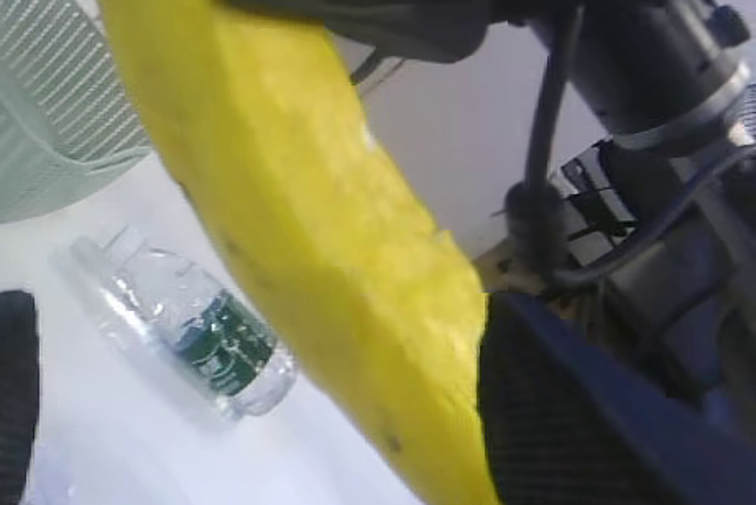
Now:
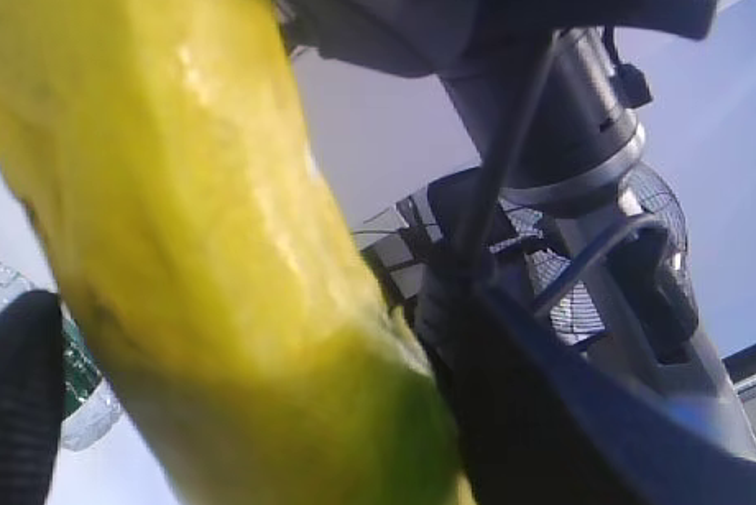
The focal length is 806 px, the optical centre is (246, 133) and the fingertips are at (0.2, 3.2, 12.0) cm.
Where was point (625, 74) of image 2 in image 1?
[721, 16]
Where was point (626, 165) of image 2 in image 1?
[730, 100]
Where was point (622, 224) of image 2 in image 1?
[727, 155]
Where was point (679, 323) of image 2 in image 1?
out of view
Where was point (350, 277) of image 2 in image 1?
[401, 211]
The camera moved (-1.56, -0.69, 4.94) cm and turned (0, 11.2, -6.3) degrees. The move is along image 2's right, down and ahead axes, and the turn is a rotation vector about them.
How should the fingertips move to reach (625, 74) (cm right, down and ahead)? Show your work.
Same point in image 1: (721, 16)
Lens distortion: small
Without the rotation = (721, 16) rotated by (0, -11.2, 6.3) degrees = (537, 66)
Parallax in x = 537 - 625 = -88 px
Pixels from centre = 537 - 246 = 291 px
Depth = (focal length * move right - pixels from centre * move ahead) / parallax = (806 * (-1.56) - 291 * 4.94) / (-88) = (-1257.36 - 1437.54) / (-88) = -2694.9 / (-88) = 30.6 cm
Right of the camera = (x - centre x) * depth / focal length = (625 - 246) * 30.6 / 806 = 14.4 cm
Down from the camera = (y - centre y) * depth / focal length = (74 - 133) * 30.6 / 806 = -2.2 cm
Offset = (right, down, depth) - fingertips = (14.4, -2.2, 30.6) - (0.2, 3.2, 12.0) = (14.2, -5.4, 18.6) cm
Between the fingers? no
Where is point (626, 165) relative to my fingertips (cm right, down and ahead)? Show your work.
Same point in image 1: (730, 100)
Lens distortion: small
Without the rotation = (730, 100) rotated by (0, -11.2, 6.3) degrees = (537, 143)
Parallax in x = 537 - 626 = -89 px
Pixels from centre = 537 - 246 = 291 px
Depth = (focal length * move right - pixels from centre * move ahead) / parallax = (806 * (-1.56) - 291 * 4.94) / (-89) = (-1257.36 - 1437.54) / (-89) = -2694.9 / (-89) = 30.3 cm
Right of the camera = (x - centre x) * depth / focal length = (626 - 246) * 30.3 / 806 = 14.3 cm
Down from the camera = (y - centre y) * depth / focal length = (165 - 133) * 30.3 / 806 = 1.2 cm
Offset = (right, down, depth) - fingertips = (14.3, 1.2, 30.3) - (0.2, 3.2, 12.0) = (14.1, -2.0, 18.3) cm
Between the fingers? no
